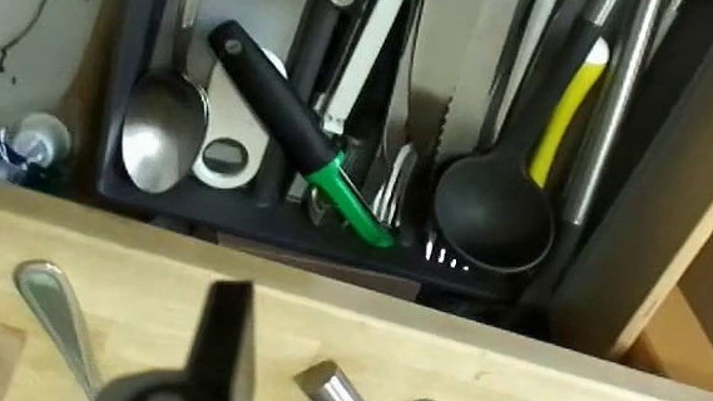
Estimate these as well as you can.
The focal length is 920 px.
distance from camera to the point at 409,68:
575 millimetres.
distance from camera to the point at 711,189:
562 millimetres.
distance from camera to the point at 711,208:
560 millimetres.
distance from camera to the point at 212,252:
454 millimetres.
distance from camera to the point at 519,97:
599 millimetres.
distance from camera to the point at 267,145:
604 millimetres.
